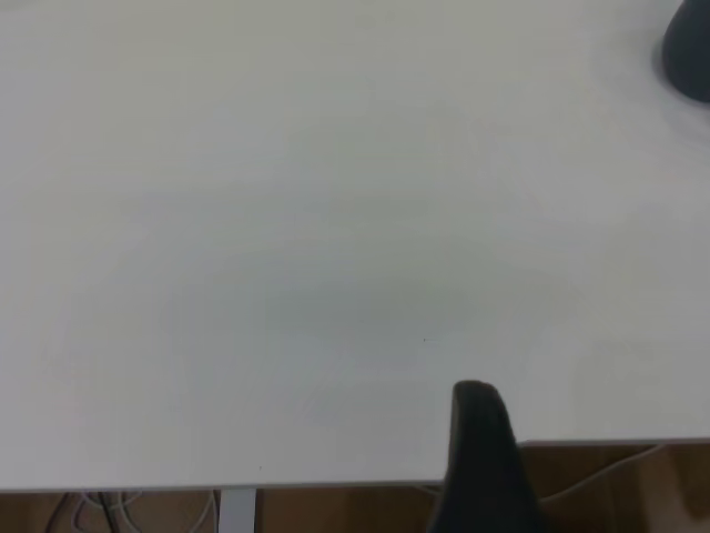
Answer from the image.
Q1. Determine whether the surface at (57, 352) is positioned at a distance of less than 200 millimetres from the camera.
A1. no

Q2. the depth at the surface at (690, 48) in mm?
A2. The z-distance from the camera to the surface at (690, 48) is 556 millimetres.

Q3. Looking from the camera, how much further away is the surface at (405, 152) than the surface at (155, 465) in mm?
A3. Subtracting the depth of the surface at (155, 465) from that of the surface at (405, 152) gives 107 millimetres.

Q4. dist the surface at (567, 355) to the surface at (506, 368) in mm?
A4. The direct distance between the surface at (567, 355) and the surface at (506, 368) works out to 45 millimetres.

